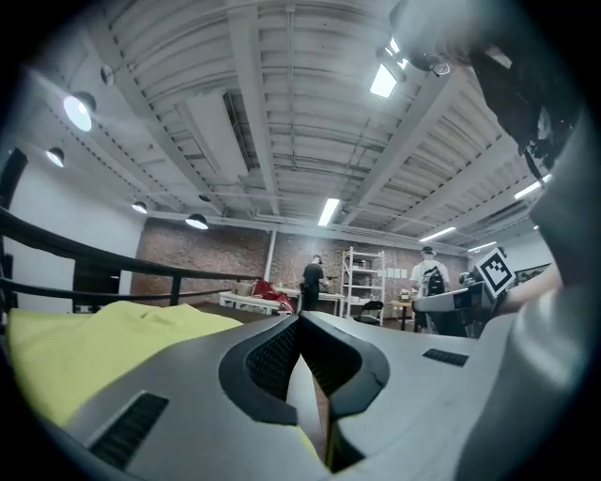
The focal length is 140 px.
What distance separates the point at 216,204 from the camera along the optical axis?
3780 millimetres

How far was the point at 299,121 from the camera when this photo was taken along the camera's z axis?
1589 millimetres

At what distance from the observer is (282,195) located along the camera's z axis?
345.1 centimetres

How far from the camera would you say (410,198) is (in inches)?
107.19

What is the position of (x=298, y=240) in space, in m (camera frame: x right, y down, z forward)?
(-0.076, 0.028, 4.202)

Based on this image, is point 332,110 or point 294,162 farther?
point 294,162

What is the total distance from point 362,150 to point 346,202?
1.404 meters

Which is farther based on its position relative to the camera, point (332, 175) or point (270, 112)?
point (332, 175)

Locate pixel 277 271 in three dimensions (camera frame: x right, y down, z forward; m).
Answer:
(-0.655, 0.878, 3.925)

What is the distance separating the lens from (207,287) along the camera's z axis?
12.123 feet

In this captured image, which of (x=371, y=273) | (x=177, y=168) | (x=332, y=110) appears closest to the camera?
(x=332, y=110)

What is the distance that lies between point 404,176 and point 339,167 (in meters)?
1.249

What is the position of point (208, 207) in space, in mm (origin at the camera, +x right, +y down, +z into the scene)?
(-3231, -1149, 4377)

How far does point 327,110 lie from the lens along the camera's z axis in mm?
1383

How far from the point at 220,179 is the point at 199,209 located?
2.197m

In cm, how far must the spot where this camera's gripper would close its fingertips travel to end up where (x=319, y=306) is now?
397.4

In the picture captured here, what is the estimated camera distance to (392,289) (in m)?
3.853

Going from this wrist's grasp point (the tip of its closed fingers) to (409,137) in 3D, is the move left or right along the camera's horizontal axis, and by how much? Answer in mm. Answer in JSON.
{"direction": "right", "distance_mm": 1267}

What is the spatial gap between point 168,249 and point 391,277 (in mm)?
7532

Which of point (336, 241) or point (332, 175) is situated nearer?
point (332, 175)

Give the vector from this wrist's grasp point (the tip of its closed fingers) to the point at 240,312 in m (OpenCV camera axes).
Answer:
(-0.437, 0.467, 0.801)

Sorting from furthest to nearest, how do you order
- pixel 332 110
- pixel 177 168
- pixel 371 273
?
pixel 371 273 > pixel 177 168 > pixel 332 110

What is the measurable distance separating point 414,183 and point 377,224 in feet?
6.815

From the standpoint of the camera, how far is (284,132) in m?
1.780

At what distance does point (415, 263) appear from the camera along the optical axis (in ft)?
13.561

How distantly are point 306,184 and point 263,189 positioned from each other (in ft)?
3.508

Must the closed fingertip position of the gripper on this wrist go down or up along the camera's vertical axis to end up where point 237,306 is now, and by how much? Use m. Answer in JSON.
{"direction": "down", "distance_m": 0.981}
